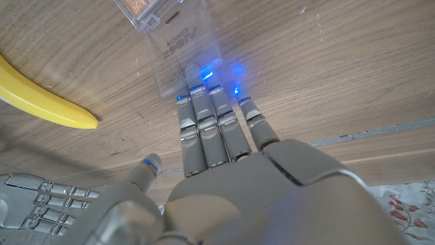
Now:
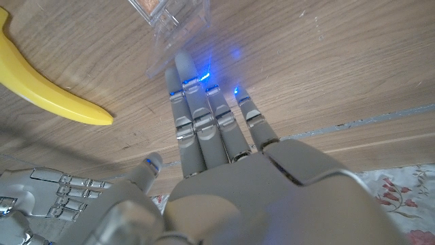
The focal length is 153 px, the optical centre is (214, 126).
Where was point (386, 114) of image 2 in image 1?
[393, 126]
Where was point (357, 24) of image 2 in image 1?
[363, 24]
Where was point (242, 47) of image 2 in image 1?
[237, 47]
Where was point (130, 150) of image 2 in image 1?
[119, 157]
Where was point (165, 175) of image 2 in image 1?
[158, 184]
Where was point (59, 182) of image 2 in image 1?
[38, 189]
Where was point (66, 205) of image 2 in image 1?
[44, 216]
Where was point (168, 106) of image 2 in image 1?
[158, 110]
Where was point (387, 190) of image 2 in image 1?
[394, 208]
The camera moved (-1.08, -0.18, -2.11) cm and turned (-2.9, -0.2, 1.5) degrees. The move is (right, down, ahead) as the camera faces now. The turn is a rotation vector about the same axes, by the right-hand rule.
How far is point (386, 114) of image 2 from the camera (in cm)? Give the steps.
Match in image 1: (393, 126)
Lens distortion: small
Without the rotation = (393, 126) rotated by (2.9, 0.2, -1.5) degrees = (394, 114)
Shift in x = 394 - 386 = 8 px, too small to triangulate
Depth ≈ 26.6 cm
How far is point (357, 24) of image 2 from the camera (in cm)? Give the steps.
Match in image 1: (363, 24)
Lens distortion: small, but non-square pixels can throw off triangulation
Depth ≈ 16.4 cm
